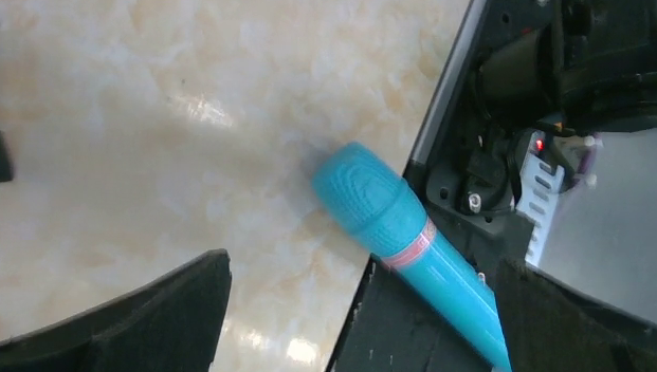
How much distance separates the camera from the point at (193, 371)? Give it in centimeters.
11.8 cm.
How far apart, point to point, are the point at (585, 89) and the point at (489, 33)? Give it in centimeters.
About 13.1 cm apart.
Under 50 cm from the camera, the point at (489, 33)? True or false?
True
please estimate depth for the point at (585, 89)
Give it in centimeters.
Roughly 20.8 cm from the viewpoint.
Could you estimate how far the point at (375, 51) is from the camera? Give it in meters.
About 0.298 m from the camera.
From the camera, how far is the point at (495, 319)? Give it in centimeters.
Approximately 27.3 cm.
